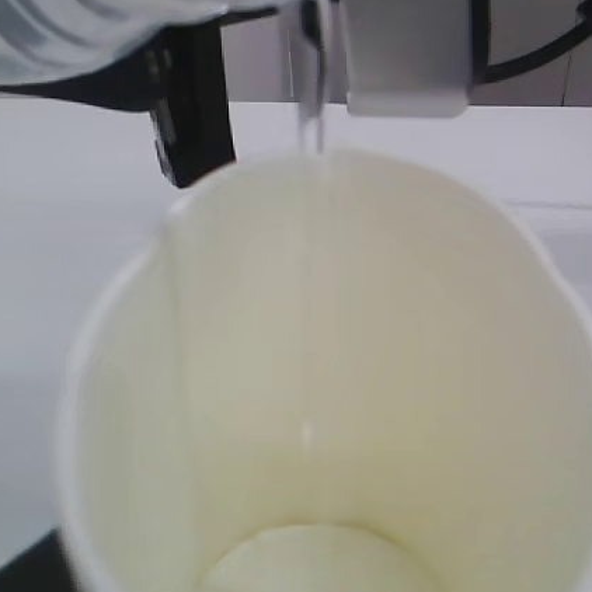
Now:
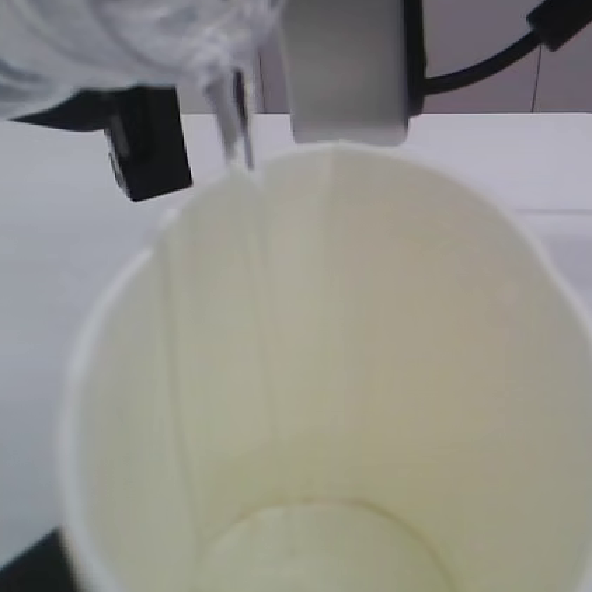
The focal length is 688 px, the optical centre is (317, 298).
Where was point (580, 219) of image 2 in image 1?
out of view
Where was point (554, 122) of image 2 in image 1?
out of view
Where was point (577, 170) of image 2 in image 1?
out of view
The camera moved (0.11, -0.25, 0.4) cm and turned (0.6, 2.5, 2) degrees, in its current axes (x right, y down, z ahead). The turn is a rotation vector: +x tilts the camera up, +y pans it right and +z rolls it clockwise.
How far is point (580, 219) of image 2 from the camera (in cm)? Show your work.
In image 1: out of view, so can't triangulate
Depth by eye ~ 38.0 cm
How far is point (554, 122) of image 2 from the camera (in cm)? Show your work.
In image 1: out of view, so can't triangulate
Depth by eye ~ 50.1 cm
